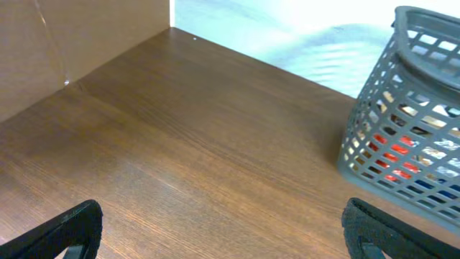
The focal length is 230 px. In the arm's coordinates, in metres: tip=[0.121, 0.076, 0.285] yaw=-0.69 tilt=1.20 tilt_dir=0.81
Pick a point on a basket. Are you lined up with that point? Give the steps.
Basket: pixel (399, 151)
Where the gripper would land if lowered straight down: below the image
Error right in the image ≈ 0.327 m
Error up in the image ≈ 0.201 m
Image right, in the arm's axes = (cos(yaw), sin(yaw)) = (cos(-0.69), sin(-0.69)) = (0.771, -0.637)
Image up, in the arm's axes = (-sin(yaw), cos(yaw)) = (0.637, 0.771)
Move = error right × image right + error up × image up = 0.327 × (0.771, -0.637) + 0.201 × (0.637, 0.771) = (0.380, -0.053) m
New position = tip + move = (0.121, 0.076) + (0.380, -0.053) = (0.501, 0.023) m
Length of the move = √(0.380² + (-0.053)²) = 0.384 m
Lined up (within 0.02 m)? 0.384 ≥ 0.02, so no
